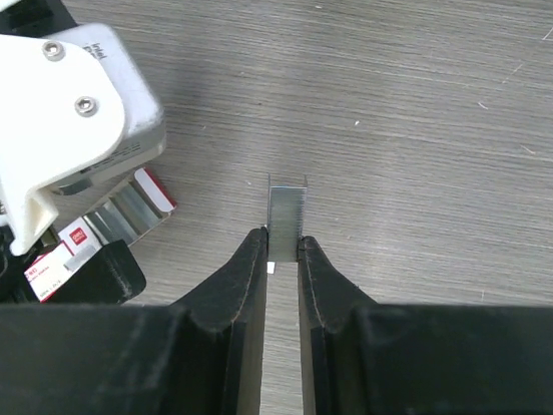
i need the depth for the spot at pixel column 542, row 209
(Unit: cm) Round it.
about 29 cm
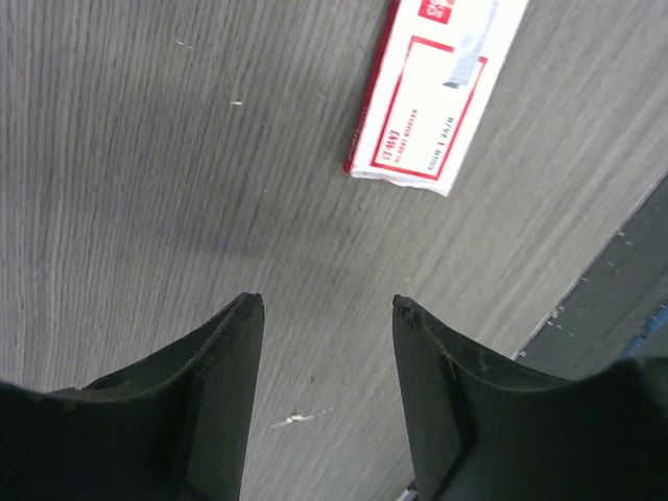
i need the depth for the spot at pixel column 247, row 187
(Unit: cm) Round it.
about 15 cm
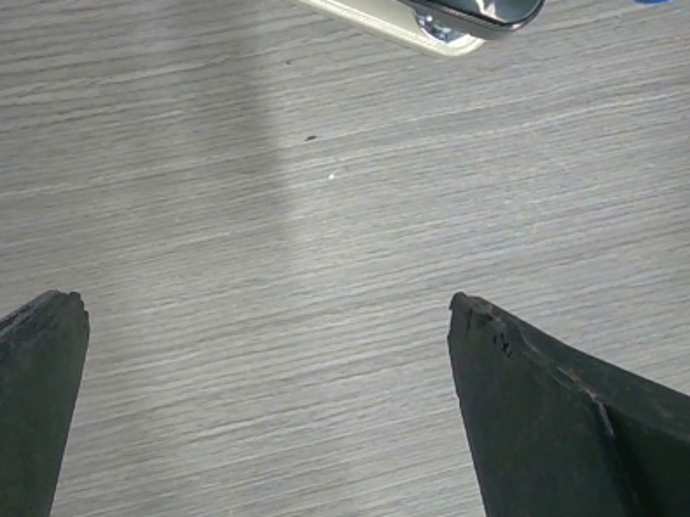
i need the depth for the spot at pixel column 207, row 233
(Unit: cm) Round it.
about 27 cm
